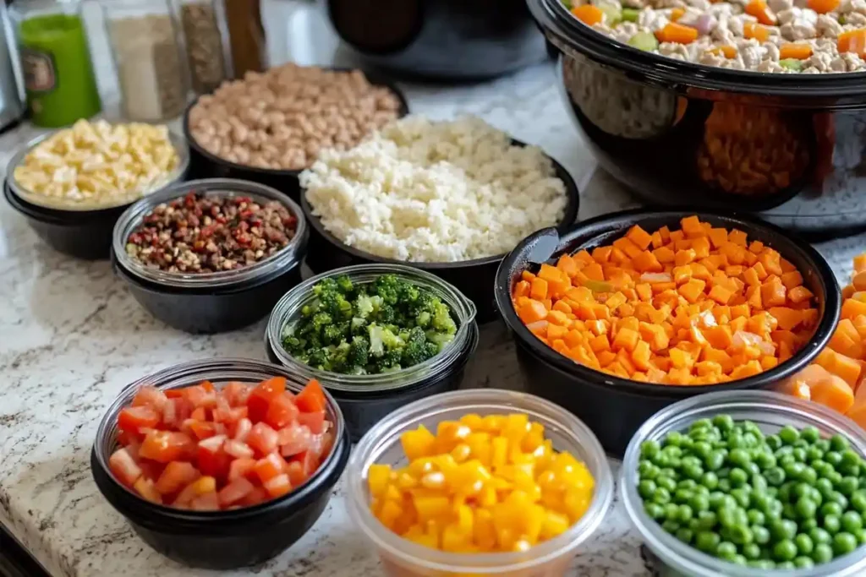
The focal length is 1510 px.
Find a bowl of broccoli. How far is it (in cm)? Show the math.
Location: (374, 336)
Edges: (265, 334), (476, 340)
Apparent size = sqrt((476 - 265)^2 + (340 - 334)^2) = 211 px
True size: about 11.3 cm
Distance = focal length * true size / apparent size = 1510 * 11.3 / 211 = 80.9 cm
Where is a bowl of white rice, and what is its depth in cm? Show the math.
Location: (433, 201)
Edges: (303, 206), (578, 195)
Apparent size = sqrt((578 - 303)^2 + (206 - 195)^2) = 275 px
True size: about 16.5 cm
Distance = focal length * true size / apparent size = 1510 * 16.5 / 275 = 90.6 cm
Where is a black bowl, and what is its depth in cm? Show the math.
Location: (625, 394)
Edges: (518, 353), (835, 283)
Apparent size = sqrt((835 - 518)^2 + (353 - 283)^2) = 325 px
True size: about 16.6 cm
Distance = focal length * true size / apparent size = 1510 * 16.6 / 325 = 77.1 cm
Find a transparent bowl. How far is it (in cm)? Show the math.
Location: (227, 525)
Edges: (93, 454), (326, 503)
Apparent size = sqrt((326 - 93)^2 + (503 - 454)^2) = 238 px
True size: about 11.3 cm
Distance = focal length * true size / apparent size = 1510 * 11.3 / 238 = 71.7 cm
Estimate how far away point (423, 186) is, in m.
0.905
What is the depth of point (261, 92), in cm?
104.0
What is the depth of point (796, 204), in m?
0.864
